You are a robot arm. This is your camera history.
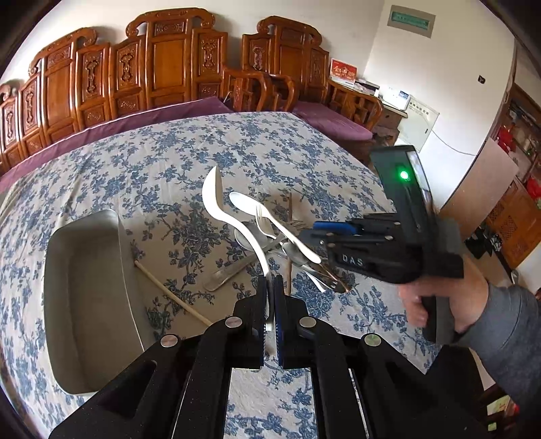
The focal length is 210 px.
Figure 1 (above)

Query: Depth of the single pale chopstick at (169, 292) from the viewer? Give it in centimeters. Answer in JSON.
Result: {"result_cm": 20.8}
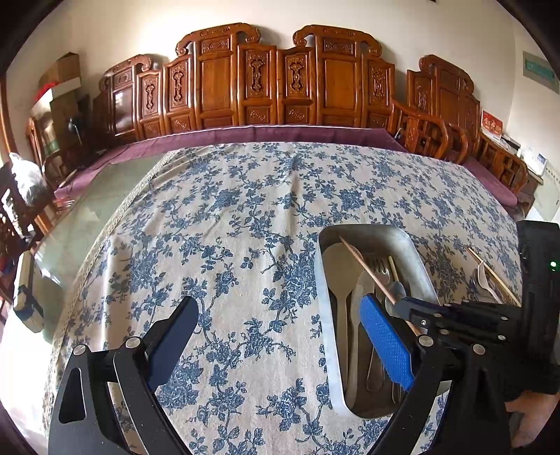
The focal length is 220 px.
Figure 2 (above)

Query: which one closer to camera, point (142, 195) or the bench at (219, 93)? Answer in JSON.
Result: {"result": "point (142, 195)"}
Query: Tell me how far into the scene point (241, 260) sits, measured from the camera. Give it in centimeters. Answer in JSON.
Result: {"result_cm": 28.4}
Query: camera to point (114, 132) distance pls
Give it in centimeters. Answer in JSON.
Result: {"result_cm": 107.4}
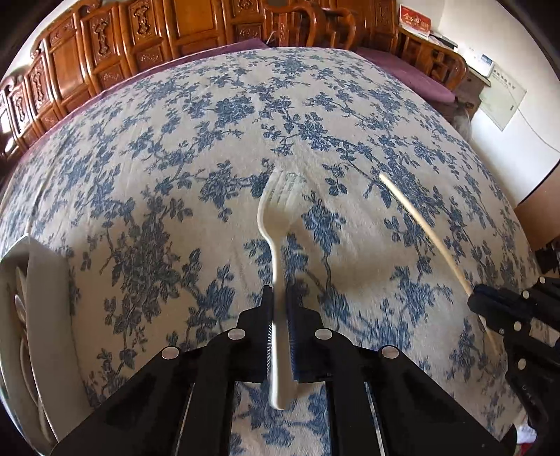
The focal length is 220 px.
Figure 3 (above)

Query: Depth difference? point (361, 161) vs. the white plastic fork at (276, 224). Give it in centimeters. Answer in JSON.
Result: {"result_cm": 3.2}
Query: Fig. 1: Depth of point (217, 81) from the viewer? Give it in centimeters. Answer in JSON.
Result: {"result_cm": 98.0}
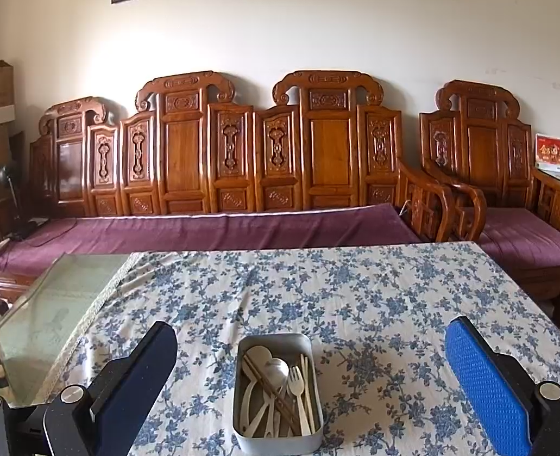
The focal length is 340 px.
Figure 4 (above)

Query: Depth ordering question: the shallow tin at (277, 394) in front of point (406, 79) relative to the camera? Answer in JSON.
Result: {"result": true}
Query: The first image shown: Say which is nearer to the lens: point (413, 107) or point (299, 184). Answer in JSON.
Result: {"result": "point (299, 184)"}
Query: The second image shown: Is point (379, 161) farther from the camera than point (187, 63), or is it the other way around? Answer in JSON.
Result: {"result": "point (187, 63)"}
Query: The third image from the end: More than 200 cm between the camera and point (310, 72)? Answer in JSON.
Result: {"result": false}
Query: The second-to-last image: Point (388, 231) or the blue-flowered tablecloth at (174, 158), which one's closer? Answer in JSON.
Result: {"result": "point (388, 231)"}
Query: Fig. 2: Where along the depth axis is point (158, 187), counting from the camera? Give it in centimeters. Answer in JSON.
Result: {"result_cm": 42.9}
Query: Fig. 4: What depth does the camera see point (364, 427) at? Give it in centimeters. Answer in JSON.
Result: {"result_cm": 42.1}
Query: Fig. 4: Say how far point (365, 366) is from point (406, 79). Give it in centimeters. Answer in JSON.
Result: {"result_cm": 142.0}
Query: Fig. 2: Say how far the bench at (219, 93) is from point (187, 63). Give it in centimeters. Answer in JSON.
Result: {"result_cm": 32.2}
